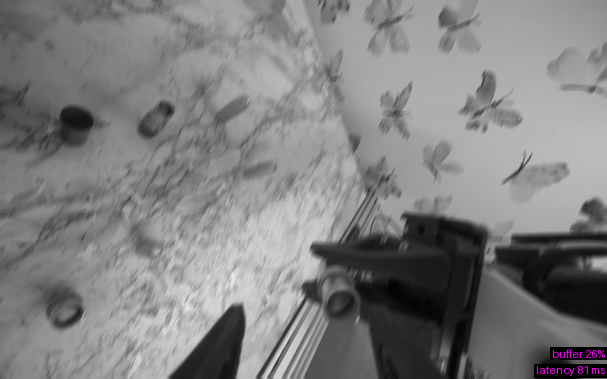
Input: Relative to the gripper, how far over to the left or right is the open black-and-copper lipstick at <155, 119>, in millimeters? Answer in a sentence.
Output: Measured sideways from the fingers, the position of the open black-and-copper lipstick at <155, 119> is 158 mm to the left.
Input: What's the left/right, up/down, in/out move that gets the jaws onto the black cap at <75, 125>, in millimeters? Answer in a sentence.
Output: In the end effector's own frame, reaching the black cap at <75, 125> takes a move of 194 mm to the left, 55 mm up and 121 mm forward.
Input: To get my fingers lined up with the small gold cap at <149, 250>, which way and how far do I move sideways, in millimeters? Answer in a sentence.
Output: The horizontal offset in the image from the tool tip to the small gold cap at <149, 250> is 161 mm to the left.
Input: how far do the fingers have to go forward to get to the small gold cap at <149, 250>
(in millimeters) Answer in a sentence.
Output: The forward distance from the fingertips along the tool axis to the small gold cap at <149, 250> is 108 mm.
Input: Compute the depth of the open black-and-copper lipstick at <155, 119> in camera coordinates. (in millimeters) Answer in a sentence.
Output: The scene depth at the open black-and-copper lipstick at <155, 119> is 223 mm.
